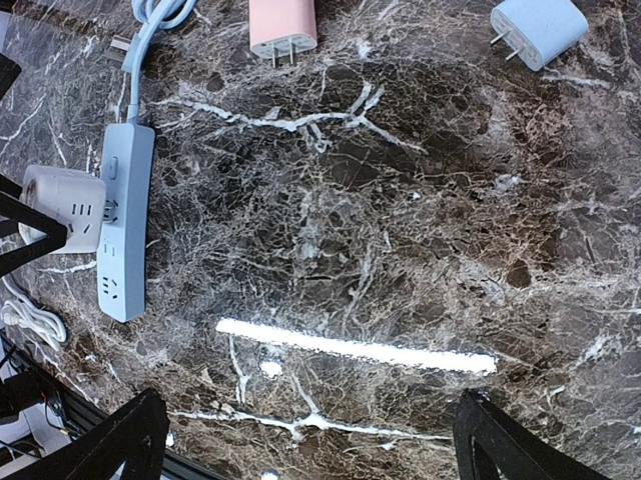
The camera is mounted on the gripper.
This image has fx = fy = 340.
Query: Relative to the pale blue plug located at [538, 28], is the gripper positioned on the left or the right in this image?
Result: left
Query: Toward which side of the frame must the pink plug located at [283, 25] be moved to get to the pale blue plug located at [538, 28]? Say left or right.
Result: right
